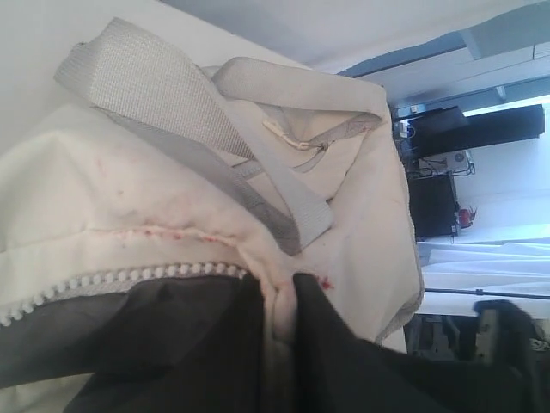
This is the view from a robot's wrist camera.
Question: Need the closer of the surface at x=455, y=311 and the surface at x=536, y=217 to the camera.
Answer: The surface at x=455, y=311.

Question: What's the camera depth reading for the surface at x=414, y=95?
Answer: 3.00 m.

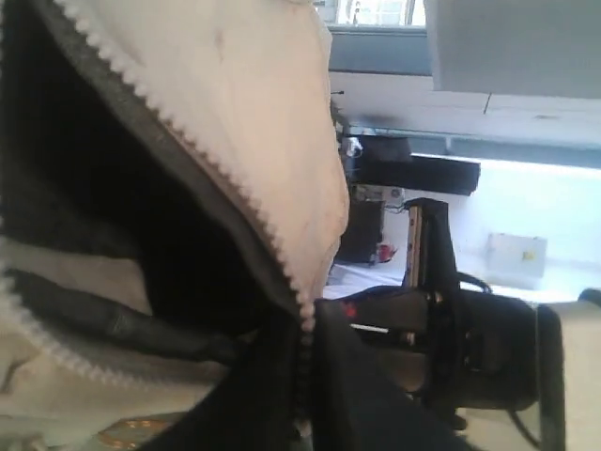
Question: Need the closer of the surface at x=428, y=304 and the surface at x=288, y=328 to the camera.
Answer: The surface at x=288, y=328.

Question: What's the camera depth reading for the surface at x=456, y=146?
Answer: 3.59 m.

